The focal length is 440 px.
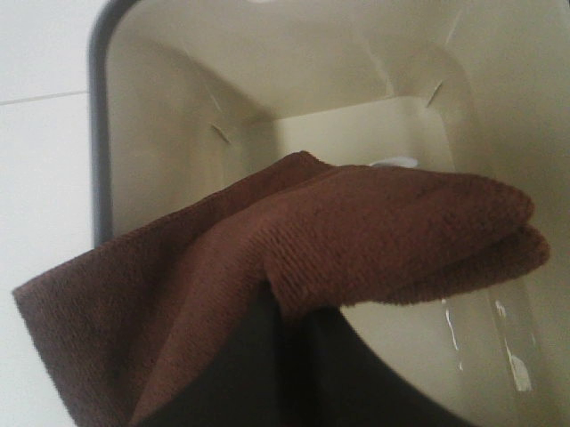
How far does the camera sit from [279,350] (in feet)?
0.293

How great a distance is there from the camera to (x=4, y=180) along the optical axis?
45.2 centimetres

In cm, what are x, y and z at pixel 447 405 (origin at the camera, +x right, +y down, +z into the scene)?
(13.4, 17.1, 37.0)

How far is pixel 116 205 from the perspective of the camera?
0.714 ft

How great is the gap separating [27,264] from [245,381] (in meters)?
0.433

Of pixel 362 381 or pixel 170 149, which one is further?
pixel 170 149

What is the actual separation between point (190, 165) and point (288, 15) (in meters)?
0.128

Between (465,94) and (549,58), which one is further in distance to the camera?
(465,94)

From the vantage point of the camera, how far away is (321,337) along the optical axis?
3.42 inches

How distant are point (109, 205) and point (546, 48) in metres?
0.255

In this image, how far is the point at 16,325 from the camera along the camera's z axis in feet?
1.380

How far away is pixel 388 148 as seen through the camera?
42.2 cm

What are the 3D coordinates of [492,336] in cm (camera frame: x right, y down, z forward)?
(17.4, 11.6, 37.8)

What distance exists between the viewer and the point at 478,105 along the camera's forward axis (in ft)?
1.112

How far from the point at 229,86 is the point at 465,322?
0.914ft

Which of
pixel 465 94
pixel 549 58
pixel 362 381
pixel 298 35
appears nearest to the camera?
pixel 362 381

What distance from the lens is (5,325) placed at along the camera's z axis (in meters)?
0.421

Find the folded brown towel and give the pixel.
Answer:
(357, 230)
